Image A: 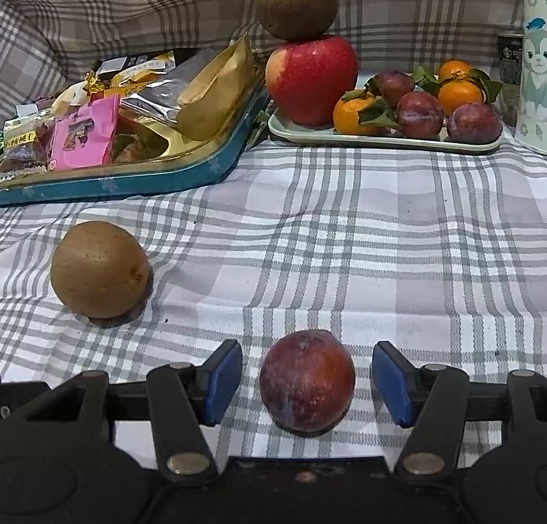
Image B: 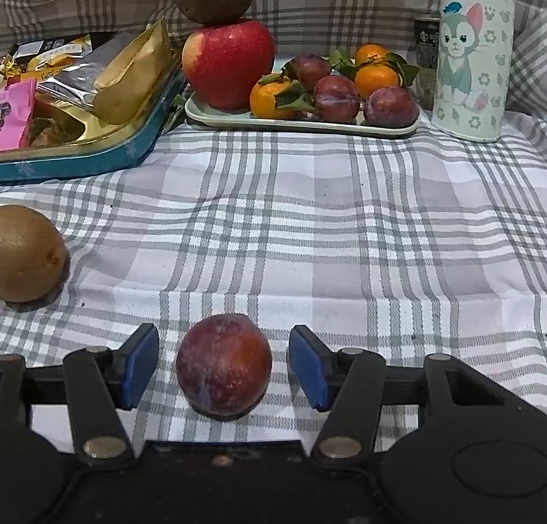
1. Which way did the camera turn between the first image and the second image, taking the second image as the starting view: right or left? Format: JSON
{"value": "left"}
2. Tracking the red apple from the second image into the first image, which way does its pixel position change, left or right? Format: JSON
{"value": "right"}
